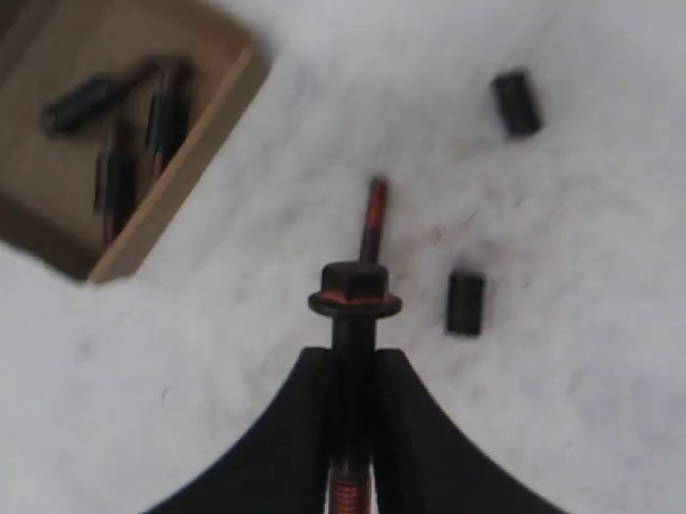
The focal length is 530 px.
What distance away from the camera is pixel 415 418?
0.277 feet

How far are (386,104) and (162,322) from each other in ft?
0.57

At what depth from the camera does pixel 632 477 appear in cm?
27.4

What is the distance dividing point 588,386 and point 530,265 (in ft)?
0.23

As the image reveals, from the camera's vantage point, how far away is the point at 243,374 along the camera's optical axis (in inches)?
11.40

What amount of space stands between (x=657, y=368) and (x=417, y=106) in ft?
0.61

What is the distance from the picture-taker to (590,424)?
10.87 inches

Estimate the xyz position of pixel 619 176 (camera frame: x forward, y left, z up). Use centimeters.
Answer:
(28.1, -14.5, 3.0)

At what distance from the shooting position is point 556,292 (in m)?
0.28

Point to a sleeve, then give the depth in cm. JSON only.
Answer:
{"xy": [463, 303], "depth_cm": 26.8}

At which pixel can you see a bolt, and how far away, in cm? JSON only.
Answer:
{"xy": [356, 291], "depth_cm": 11.1}

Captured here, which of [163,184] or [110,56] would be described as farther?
[110,56]

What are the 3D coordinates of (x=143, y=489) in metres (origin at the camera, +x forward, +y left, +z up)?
(0.291, 0.109, -0.140)

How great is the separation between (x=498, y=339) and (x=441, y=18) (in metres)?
0.18

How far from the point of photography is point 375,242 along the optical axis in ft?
0.92

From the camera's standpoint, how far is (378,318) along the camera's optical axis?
0.363 ft

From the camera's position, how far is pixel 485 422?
280 millimetres
